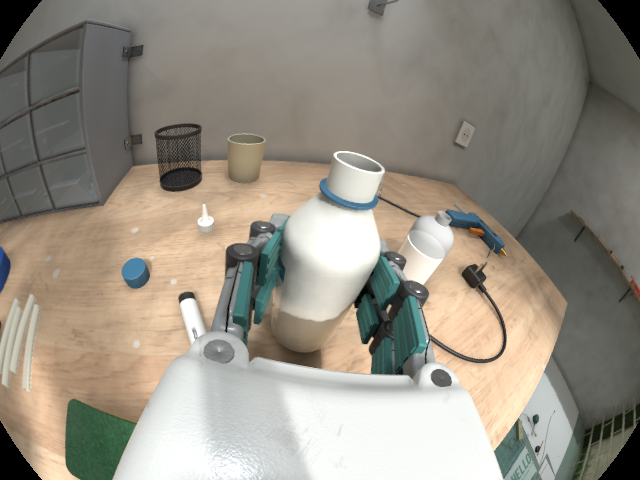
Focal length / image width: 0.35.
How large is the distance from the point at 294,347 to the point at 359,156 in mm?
151

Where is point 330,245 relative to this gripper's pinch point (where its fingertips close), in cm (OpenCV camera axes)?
(0.3, -1.5, -4.5)

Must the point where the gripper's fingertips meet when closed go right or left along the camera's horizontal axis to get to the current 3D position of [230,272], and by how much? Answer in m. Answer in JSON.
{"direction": "left", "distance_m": 0.038}

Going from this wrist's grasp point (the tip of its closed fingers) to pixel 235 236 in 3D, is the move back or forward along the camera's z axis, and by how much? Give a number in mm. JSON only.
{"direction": "forward", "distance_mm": 119}

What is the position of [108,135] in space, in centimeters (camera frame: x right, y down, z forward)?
(-35.9, -17.7, 22.1)

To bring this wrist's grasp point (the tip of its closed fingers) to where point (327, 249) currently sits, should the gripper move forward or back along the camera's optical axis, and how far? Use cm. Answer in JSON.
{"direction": "back", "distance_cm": 4.4}

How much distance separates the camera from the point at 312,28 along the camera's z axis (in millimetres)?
294

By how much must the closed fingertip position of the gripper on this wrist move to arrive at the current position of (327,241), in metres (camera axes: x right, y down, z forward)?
(0.002, -0.017, -0.045)

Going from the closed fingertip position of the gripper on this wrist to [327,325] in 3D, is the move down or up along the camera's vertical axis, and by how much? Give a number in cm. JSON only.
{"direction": "down", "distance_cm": 4.0}

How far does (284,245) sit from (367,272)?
47mm

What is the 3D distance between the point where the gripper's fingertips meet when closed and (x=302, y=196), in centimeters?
25.0

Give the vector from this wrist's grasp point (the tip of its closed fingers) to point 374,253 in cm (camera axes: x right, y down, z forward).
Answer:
(2.7, -1.1, -3.4)

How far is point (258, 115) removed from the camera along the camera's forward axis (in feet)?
1.30

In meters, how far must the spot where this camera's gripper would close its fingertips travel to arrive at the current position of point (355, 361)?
0.10

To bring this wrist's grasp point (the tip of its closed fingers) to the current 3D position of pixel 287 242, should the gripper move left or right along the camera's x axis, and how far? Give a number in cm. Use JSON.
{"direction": "left", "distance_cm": 1.8}

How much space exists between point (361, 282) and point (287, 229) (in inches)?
1.96

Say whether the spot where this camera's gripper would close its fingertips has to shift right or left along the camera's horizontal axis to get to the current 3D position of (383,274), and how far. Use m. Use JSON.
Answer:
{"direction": "right", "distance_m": 0.033}

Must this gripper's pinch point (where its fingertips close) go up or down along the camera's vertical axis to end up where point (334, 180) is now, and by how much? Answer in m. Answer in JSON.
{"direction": "up", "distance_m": 0.045}

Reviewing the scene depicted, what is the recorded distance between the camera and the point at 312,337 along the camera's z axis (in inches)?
6.01

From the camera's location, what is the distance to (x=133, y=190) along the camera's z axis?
0.29 meters
